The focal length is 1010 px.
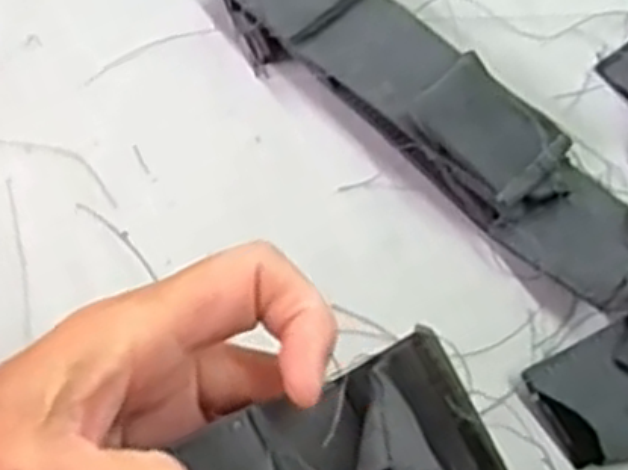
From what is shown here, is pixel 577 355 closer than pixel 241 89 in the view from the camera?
Yes

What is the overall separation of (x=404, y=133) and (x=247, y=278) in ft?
0.526

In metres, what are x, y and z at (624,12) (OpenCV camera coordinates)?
(0.123, -0.089, 0.431)

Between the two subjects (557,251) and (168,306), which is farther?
(557,251)

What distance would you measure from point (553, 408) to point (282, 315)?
146 mm

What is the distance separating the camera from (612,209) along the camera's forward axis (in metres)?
0.390

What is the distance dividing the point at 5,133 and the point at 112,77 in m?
0.048

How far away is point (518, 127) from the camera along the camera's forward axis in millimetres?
393

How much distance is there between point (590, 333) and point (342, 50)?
0.462ft

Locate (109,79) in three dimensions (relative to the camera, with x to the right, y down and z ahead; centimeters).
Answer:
(-8.2, -6.2, 40.3)

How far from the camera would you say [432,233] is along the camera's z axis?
387 millimetres

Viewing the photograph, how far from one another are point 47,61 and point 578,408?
9.44 inches

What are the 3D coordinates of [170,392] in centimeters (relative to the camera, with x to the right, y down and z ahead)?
(-3.6, 4.0, 25.4)

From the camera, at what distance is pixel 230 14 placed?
41.4 cm

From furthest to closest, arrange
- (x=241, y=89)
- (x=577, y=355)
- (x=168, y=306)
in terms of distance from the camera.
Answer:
1. (x=241, y=89)
2. (x=577, y=355)
3. (x=168, y=306)

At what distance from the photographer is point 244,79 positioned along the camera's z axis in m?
0.408

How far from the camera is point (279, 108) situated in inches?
15.94

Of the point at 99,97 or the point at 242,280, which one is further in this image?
the point at 99,97

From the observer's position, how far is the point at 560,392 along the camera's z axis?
0.355 m

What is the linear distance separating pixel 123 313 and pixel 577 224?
0.204 metres

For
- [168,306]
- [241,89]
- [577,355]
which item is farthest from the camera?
[241,89]

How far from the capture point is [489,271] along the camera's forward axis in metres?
0.382

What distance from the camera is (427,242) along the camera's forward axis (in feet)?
1.267
